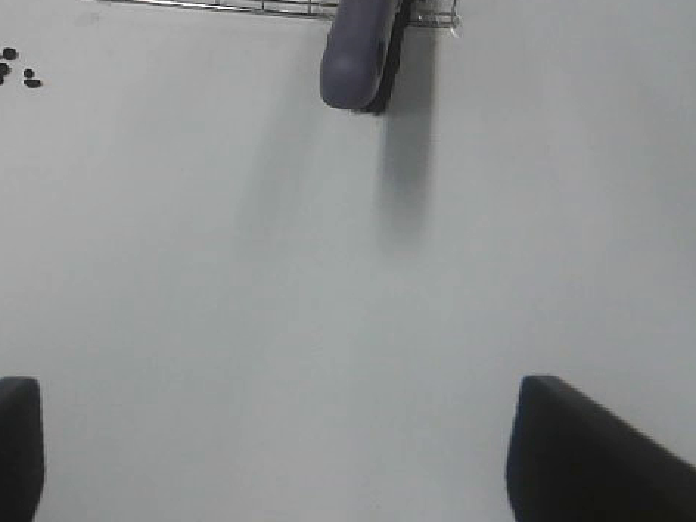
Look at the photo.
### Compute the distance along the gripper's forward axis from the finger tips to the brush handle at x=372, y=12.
about 270 millimetres

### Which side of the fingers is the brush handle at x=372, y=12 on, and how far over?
right: 52 millimetres

